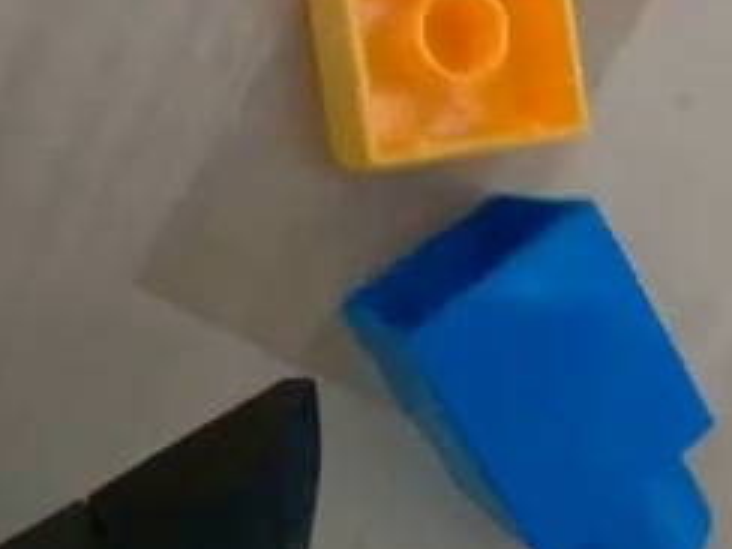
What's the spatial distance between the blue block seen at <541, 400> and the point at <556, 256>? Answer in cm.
Around 1.9cm.
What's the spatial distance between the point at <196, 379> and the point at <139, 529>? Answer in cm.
Around 7.2cm.
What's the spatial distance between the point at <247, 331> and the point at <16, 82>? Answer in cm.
Around 4.6cm.
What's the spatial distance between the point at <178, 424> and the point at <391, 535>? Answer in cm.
Around 3.8cm.
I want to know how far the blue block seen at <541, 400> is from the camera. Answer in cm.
Around 12.4cm.
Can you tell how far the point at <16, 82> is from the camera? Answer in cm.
Around 13.4cm.
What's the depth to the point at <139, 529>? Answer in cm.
Around 7.2cm.
